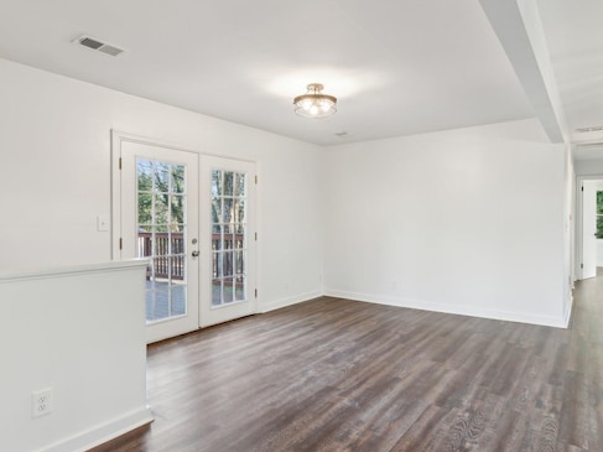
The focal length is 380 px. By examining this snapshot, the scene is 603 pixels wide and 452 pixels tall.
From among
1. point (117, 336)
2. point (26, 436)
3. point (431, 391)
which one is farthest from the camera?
point (431, 391)

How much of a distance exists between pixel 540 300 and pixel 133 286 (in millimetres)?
4637

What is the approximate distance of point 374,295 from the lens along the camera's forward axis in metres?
6.05

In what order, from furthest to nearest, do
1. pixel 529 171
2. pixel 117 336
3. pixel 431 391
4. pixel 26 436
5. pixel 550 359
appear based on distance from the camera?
pixel 529 171 → pixel 550 359 → pixel 431 391 → pixel 117 336 → pixel 26 436

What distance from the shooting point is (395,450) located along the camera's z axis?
2.14m

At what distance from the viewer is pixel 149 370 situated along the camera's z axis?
11.0 feet

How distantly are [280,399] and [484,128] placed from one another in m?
4.28

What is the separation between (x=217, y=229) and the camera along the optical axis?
4.88 m

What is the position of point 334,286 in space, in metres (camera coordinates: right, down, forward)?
(0.59, 1.06, 6.53)

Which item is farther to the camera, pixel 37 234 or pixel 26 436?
pixel 37 234

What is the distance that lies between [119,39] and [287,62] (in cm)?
122

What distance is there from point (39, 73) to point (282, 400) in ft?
11.0

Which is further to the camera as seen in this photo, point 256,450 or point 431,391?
point 431,391

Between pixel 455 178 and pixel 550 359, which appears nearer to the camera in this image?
pixel 550 359

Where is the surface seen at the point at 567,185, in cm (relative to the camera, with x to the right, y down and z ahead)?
(376, -58, 517)

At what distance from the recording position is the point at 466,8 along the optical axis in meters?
2.20

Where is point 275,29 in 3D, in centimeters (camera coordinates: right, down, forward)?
(-17, -131, 253)

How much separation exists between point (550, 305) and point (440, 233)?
162 centimetres

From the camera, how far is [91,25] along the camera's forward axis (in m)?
2.55

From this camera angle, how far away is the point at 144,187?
4101mm

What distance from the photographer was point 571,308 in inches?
216

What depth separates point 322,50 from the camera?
2.82m

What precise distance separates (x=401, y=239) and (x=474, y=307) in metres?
1.41
